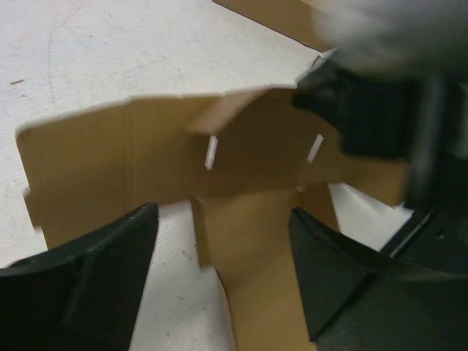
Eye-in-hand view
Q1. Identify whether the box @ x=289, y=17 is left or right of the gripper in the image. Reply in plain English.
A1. Compared with the jaws, the box @ x=289, y=17 is off to the right.

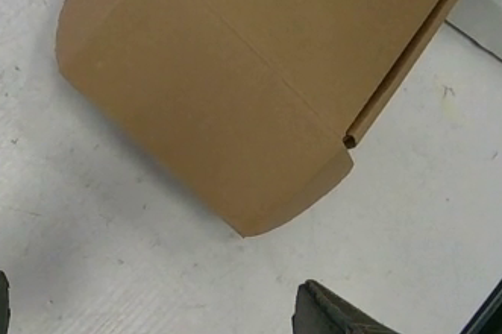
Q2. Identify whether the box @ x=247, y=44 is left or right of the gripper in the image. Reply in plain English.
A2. Compared with the jaws, the box @ x=247, y=44 is off to the right.

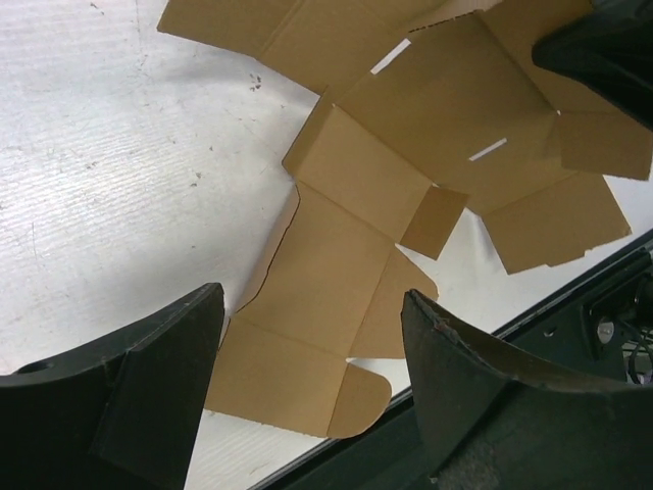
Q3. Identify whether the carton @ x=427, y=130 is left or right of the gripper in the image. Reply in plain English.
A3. Compared with the jaws, the carton @ x=427, y=130 is off to the right.

